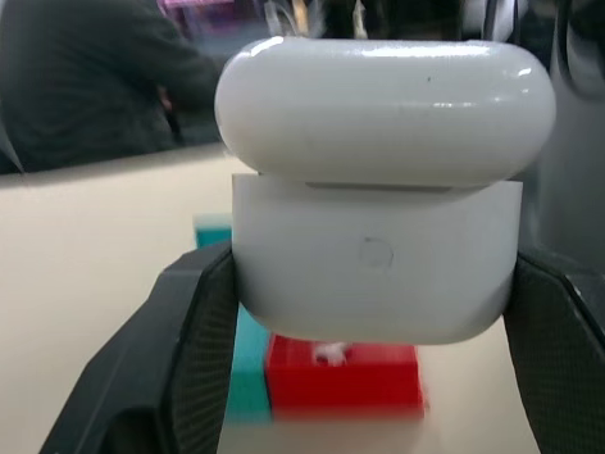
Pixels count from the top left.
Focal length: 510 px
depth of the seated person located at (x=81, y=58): 93.6 cm
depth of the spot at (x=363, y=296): 8.8 cm
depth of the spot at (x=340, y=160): 7.7 cm
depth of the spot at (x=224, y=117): 8.2 cm
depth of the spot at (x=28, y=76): 95.0 cm
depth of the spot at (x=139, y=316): 7.1 cm
